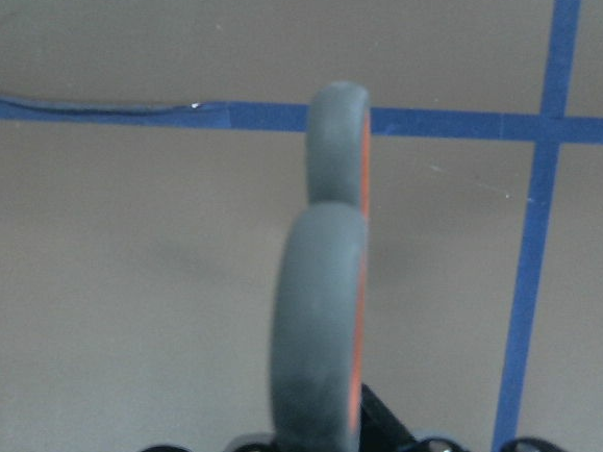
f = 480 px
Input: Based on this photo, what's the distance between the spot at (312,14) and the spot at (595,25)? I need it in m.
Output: 0.103 metres
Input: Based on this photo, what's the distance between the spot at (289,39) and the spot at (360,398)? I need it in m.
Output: 0.123 metres
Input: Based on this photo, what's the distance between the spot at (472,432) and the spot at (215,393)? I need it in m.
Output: 0.111 metres
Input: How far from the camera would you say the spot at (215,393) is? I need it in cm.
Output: 19.5 centimetres
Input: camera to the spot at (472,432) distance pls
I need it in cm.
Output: 20.5 centimetres
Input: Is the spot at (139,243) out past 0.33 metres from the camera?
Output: no
